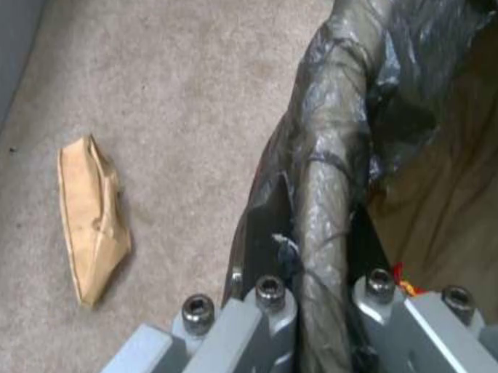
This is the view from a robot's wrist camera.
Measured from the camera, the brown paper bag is 48 cm away.
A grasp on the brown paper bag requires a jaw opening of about 8 cm.
